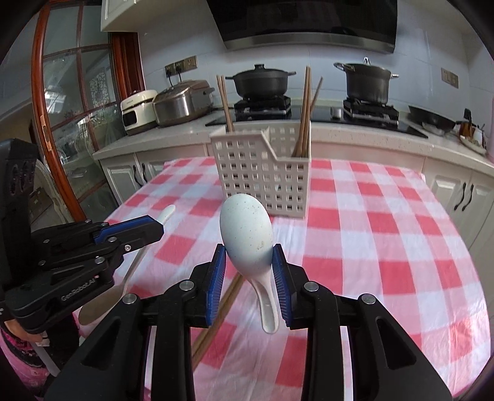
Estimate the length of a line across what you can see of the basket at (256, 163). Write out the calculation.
Physical span ≈ 14.2 cm
Edges: (217, 169), (309, 169)
Apparent span = 309 - 217 = 92 px
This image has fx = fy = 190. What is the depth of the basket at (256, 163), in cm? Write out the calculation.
Distance from the camera = focal length × physical span / apparent span = 190 × 14.2 / 92 = 29.3 cm
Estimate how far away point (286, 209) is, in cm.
30.9
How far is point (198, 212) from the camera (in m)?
0.36
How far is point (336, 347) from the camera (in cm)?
4.3
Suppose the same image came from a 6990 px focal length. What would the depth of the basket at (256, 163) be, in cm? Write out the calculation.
Distance from the camera = focal length × physical span / apparent span = 6990 × 14.2 / 92 = 1078.9 cm
